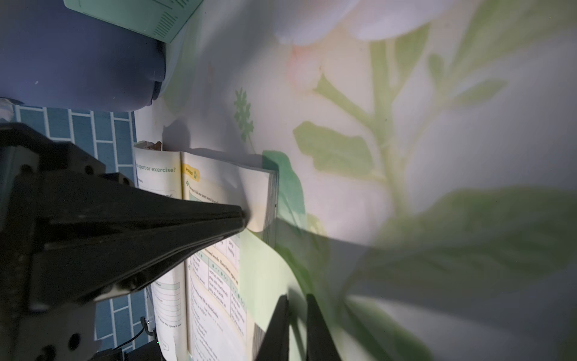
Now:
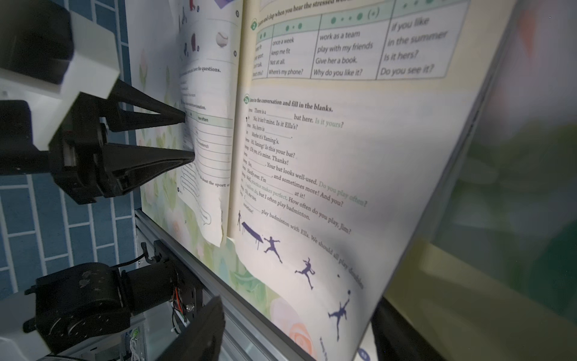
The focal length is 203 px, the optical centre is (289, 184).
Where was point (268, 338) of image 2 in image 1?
out of view
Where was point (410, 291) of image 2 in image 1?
out of view
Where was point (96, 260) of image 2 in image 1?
[113, 322]
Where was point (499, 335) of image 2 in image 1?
out of view
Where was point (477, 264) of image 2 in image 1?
out of view
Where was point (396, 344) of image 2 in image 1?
on the gripper
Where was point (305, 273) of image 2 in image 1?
out of view
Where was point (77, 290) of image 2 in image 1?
out of view
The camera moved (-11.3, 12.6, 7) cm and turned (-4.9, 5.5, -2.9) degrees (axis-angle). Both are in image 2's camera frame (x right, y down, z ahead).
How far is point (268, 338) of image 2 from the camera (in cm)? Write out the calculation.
In image 1: out of view, so can't triangulate
Depth ≈ 19.3 cm
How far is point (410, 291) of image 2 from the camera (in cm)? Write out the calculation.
In image 1: out of view, so can't triangulate
Depth ≈ 10.3 cm
